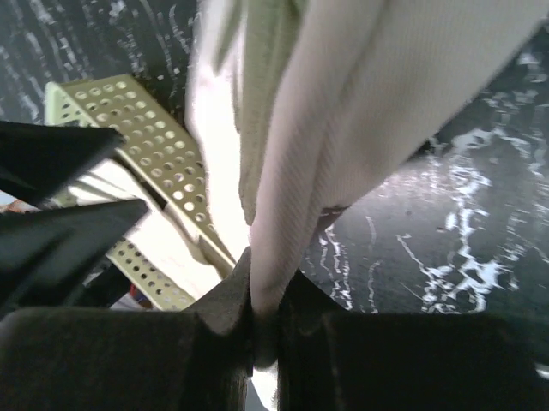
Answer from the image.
Tell me the distance between the spot at x=407, y=286 and the spot at x=101, y=285. Use metres.
Answer: ~0.541 m
What distance is the spot at x=101, y=285 from the camera at? Use metres.
Answer: ~0.618 m
what is distance of the spot at x=461, y=223 to the camera
Use metres.
Answer: ~0.263 m
Find the distance between the spot at x=267, y=279 and the spot at x=401, y=235. Use metres.
Answer: ~0.239 m
If you measured from the camera, would the spot at x=58, y=236 or the spot at x=154, y=354 be closer?
Answer: the spot at x=154, y=354
how far the spot at x=461, y=223 from the spot at x=154, y=354
Use metres.
Answer: ~0.281 m
Is the spot at x=407, y=286 nearer than 0.5 m to the camera or not?
Answer: yes
